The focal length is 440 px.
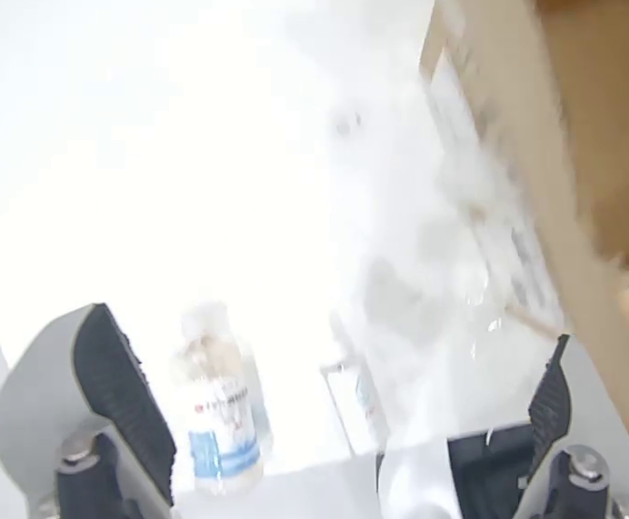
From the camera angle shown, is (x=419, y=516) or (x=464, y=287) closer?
(x=464, y=287)

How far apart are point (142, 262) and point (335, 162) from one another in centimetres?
21.2

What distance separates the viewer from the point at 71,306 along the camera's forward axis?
1.478ft

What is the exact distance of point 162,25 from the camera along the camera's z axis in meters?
0.418

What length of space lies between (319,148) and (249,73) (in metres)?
0.090

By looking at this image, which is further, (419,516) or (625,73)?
(419,516)

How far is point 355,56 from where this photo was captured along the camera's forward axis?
0.400m

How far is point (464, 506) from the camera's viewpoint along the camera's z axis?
2.441 ft

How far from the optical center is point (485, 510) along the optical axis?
76.9cm

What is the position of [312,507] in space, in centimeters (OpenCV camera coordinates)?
(-0.9, 64.3, 105.5)

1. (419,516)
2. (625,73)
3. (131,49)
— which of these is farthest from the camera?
(419,516)

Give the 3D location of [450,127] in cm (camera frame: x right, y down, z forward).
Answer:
(11.0, -10.6, 35.9)

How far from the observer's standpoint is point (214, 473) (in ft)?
1.232

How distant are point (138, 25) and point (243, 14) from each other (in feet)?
0.316

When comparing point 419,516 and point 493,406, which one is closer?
point 493,406

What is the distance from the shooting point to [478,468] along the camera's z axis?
798 millimetres

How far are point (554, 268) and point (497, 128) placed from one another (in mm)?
85

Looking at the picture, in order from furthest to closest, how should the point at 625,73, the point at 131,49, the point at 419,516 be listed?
the point at 419,516 > the point at 131,49 > the point at 625,73

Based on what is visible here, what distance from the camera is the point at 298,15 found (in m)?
0.403

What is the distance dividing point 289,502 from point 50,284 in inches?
34.38

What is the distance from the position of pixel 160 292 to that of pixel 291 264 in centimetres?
13.5

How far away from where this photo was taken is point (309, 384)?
1.414 ft

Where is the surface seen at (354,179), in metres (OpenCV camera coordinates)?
(0.037, -0.072, 0.409)
